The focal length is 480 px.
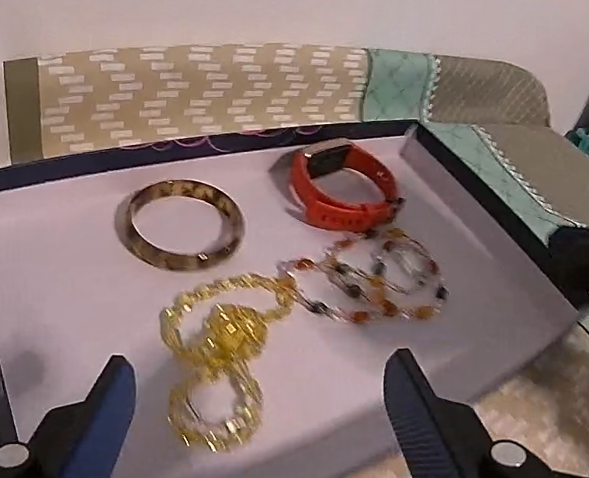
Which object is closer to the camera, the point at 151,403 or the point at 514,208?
the point at 151,403

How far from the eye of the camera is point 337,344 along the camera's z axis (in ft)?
0.710

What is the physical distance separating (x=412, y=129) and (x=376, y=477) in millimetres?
253

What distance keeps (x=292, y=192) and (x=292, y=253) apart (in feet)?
0.160

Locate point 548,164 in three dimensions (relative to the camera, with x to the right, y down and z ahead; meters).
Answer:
(0.257, -0.075, 0.427)

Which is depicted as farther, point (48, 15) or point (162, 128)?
point (162, 128)

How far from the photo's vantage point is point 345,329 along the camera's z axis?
0.224 metres

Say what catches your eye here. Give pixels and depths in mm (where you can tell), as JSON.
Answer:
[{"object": "box", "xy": [320, 405], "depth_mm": 192}, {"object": "tortoiseshell bangle", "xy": [186, 223]}, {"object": "amber bead necklace", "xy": [372, 285]}, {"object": "yellow bead necklace", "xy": [217, 351]}, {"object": "orange watch", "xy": [341, 188]}]

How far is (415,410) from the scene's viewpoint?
0.095 metres

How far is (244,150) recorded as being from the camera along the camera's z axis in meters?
0.277

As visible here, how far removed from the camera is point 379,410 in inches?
7.77

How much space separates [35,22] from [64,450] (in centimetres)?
27.6

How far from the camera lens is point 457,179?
0.322 metres

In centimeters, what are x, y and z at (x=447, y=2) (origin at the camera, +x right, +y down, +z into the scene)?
(15.9, -23.8, 42.3)

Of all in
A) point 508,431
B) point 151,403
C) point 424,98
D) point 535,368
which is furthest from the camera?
point 424,98

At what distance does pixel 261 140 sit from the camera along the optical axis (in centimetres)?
27.9

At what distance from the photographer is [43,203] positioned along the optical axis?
0.219 metres

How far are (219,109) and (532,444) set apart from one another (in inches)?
11.89
